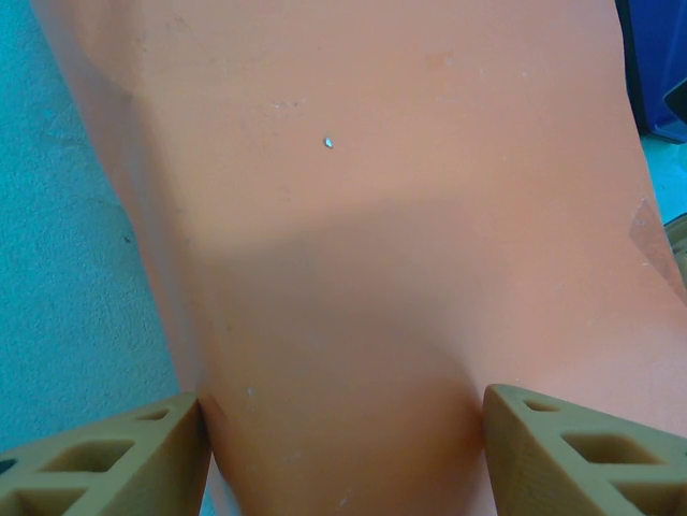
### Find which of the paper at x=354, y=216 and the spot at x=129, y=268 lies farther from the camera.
The spot at x=129, y=268

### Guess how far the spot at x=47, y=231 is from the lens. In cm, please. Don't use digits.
Eleven centimetres

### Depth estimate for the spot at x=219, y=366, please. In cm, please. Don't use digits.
Eight centimetres

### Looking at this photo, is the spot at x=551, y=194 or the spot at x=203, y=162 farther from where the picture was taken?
The spot at x=551, y=194

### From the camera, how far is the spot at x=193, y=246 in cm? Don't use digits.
Eight centimetres

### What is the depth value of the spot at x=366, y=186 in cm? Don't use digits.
Ten centimetres

